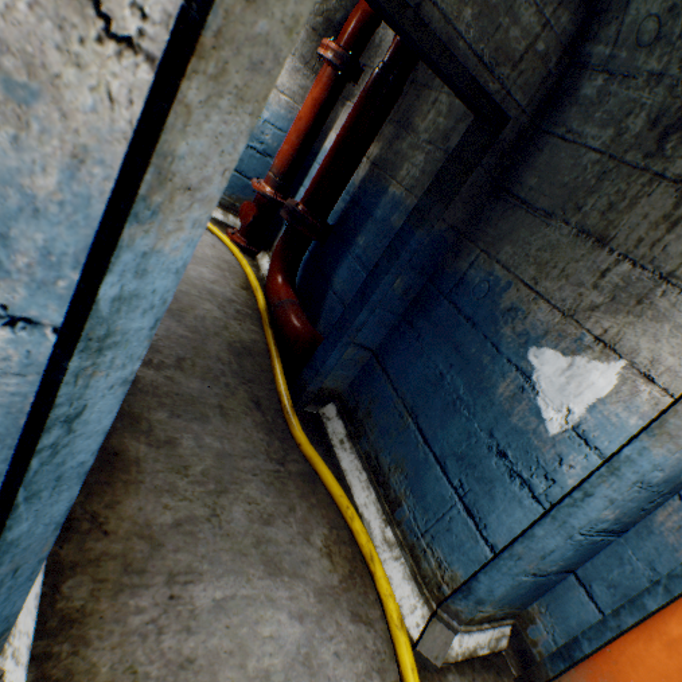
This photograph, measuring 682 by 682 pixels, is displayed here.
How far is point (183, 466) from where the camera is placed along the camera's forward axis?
2129 mm

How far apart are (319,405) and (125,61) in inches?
111

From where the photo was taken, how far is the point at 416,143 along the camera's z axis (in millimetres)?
3363

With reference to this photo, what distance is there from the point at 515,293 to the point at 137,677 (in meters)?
2.22

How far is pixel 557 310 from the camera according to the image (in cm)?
199

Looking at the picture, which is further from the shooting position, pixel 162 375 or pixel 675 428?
pixel 162 375

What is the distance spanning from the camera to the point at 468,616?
1945 mm

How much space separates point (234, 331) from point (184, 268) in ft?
9.58

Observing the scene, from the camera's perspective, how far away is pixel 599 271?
189 cm

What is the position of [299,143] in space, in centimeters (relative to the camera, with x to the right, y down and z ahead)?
(-42, -203, 466)

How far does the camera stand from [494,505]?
1930 millimetres

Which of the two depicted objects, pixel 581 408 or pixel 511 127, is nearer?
pixel 581 408

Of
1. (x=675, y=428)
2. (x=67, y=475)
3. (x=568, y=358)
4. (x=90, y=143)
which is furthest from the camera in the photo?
(x=568, y=358)

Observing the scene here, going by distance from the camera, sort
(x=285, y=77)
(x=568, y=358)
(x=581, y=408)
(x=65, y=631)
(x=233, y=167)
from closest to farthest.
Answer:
(x=233, y=167), (x=65, y=631), (x=581, y=408), (x=568, y=358), (x=285, y=77)

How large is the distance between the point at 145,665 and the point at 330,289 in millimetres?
2850

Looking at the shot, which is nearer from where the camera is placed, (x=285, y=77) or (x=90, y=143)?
(x=90, y=143)

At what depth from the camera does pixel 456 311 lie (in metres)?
2.50

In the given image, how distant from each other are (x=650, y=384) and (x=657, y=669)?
1319 mm

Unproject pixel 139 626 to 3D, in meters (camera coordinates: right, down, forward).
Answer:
(-0.69, 0.99, 1.46)

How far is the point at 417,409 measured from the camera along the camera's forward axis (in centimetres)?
251

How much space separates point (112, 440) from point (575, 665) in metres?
2.51

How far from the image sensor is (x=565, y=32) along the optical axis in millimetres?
2175

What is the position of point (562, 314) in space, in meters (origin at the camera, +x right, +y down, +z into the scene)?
(1.04, -0.12, 1.96)
